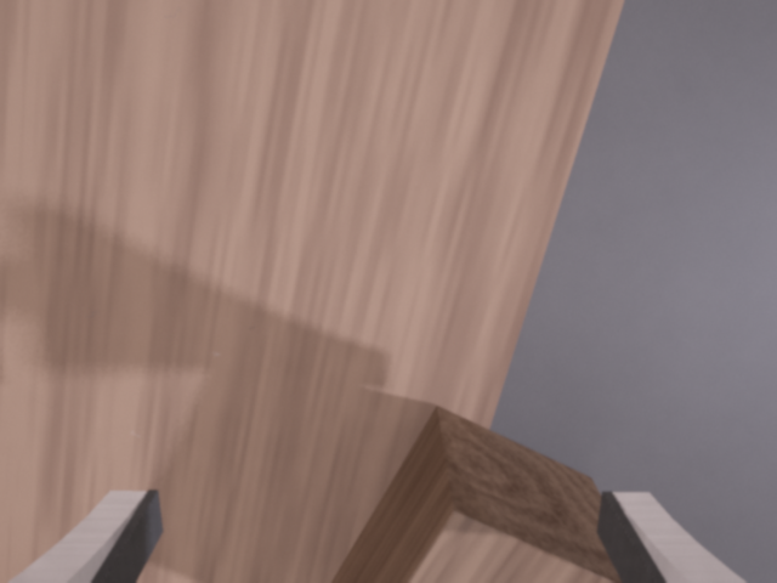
> Project the fingertip-to-pixel x=182, y=394 vector onto the approach axis: how long is it? Roughly is fine.
Something like 0.04 metres.
> How far left or right of the fingertips is pixel x=182, y=394? Roughly is fine.
Roughly 0.05 metres to the left for pixel x=182, y=394.
> Need to align with pixel x=357, y=555: what's my horizontal and vertical correction? Roughly is fine.
0.01 metres to the left and 0.03 metres down, roughly.
> How far are the tips of the gripper jaws from pixel x=217, y=320? Roughly is fine.
Approximately 0.06 metres.
> Measured only along the gripper's pointing direction, how far away from the fingertips is pixel x=357, y=555? Roughly is fine.
Approximately 0.03 metres.
